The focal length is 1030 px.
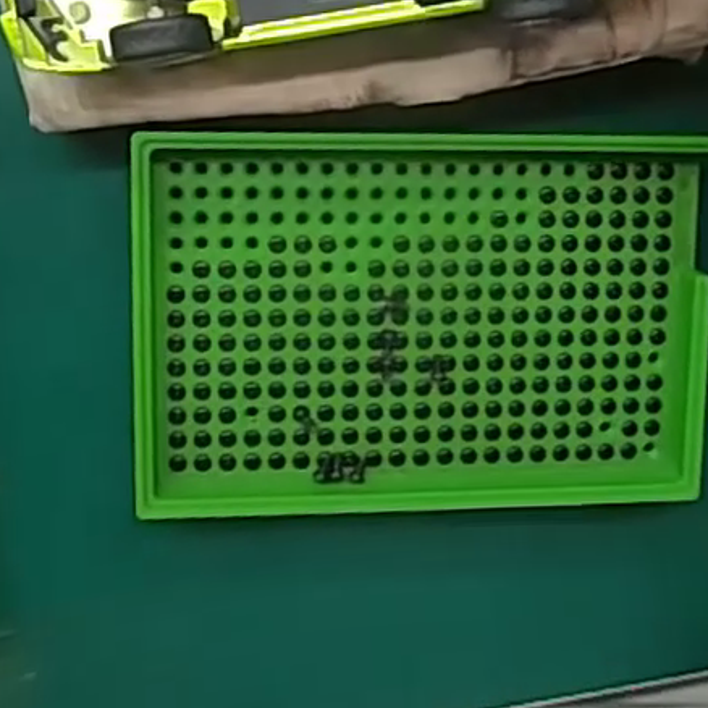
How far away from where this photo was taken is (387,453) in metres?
0.26

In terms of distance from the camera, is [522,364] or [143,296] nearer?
[143,296]

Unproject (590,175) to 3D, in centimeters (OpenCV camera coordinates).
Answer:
(5.8, -4.4, 24.9)

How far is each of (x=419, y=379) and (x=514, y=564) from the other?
0.07 meters

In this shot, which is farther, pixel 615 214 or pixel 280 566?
pixel 280 566

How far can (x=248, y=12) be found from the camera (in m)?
0.20

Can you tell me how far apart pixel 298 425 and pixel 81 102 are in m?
0.09

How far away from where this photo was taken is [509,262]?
252mm

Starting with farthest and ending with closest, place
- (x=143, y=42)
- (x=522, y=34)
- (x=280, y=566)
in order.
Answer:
(x=280, y=566) → (x=522, y=34) → (x=143, y=42)

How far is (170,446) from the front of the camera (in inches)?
10.03

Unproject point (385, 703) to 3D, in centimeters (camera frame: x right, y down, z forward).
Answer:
(0.9, 9.5, 30.0)

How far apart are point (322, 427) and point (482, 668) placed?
0.09 m

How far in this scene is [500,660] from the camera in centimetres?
30.2

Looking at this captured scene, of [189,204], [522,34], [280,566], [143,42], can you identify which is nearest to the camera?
[143,42]

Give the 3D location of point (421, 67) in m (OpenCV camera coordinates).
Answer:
(0.015, -0.062, 0.216)

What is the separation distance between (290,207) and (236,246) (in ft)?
0.05

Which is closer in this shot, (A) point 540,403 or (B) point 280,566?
(A) point 540,403

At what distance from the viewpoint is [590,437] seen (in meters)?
0.27

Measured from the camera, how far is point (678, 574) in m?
0.29

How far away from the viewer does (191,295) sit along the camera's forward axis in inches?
9.69

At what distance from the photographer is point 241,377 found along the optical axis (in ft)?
0.83

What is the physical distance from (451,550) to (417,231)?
0.329 feet
